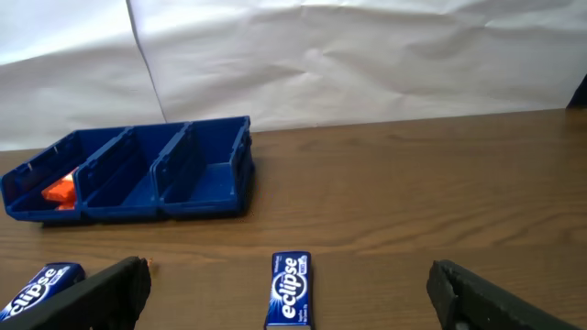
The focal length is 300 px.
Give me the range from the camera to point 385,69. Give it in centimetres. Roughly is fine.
56
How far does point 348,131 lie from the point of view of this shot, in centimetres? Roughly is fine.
59
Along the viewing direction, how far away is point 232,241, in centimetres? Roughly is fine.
36
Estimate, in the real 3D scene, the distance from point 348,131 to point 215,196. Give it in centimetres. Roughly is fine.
30
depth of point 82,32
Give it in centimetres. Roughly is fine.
53
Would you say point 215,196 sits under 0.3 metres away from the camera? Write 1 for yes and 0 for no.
0
